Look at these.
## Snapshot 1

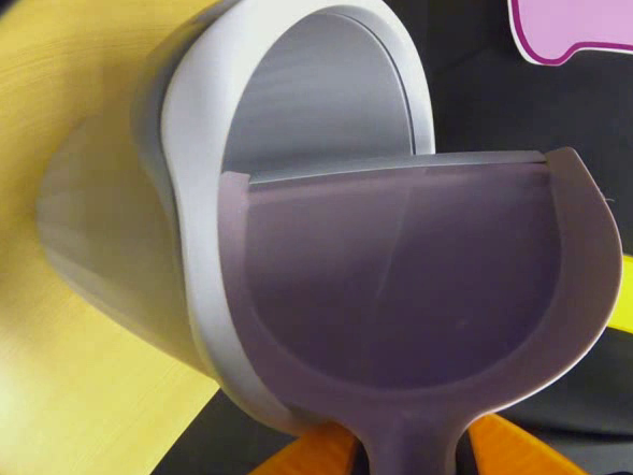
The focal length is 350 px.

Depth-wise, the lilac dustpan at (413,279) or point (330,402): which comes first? point (330,402)
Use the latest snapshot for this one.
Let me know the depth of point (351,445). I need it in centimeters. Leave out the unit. 9.9
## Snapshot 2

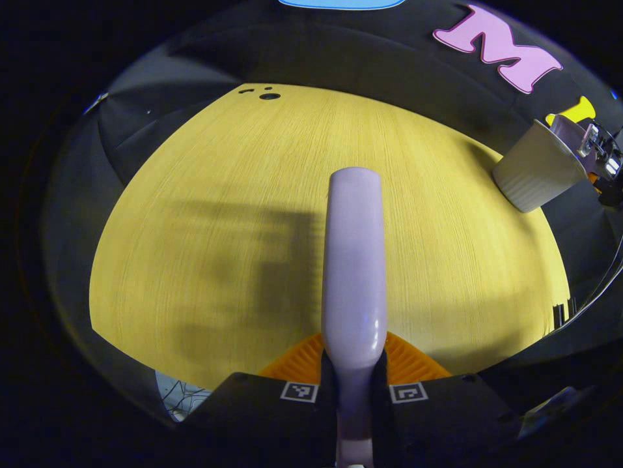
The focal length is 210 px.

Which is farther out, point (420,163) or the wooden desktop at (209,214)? point (420,163)
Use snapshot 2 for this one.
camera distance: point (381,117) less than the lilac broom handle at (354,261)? no
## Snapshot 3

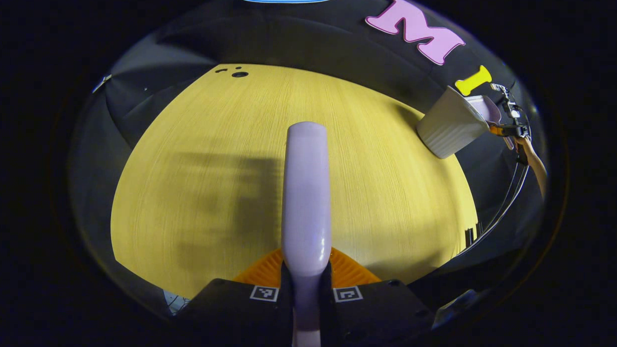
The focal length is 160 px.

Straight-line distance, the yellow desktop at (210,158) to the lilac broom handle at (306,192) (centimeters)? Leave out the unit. 20.6
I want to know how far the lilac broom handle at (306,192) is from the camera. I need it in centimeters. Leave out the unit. 11.8
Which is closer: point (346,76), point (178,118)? point (178,118)
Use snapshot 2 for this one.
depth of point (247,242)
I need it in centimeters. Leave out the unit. 23.6
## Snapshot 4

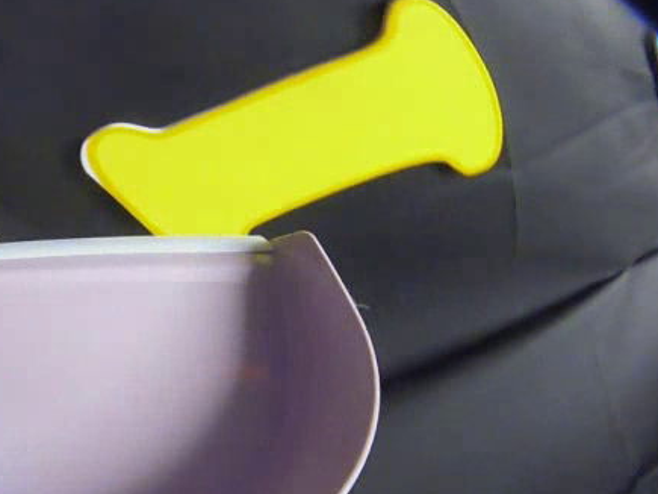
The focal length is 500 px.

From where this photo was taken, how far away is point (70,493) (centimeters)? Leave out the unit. 11.8
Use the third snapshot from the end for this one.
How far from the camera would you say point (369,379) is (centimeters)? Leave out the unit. 8.6
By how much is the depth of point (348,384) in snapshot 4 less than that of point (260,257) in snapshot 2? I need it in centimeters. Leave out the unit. 7.1
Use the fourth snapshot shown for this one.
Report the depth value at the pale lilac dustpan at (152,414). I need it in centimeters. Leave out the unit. 14.6
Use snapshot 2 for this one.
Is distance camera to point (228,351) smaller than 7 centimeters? no
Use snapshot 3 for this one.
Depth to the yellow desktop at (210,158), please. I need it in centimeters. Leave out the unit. 23.2
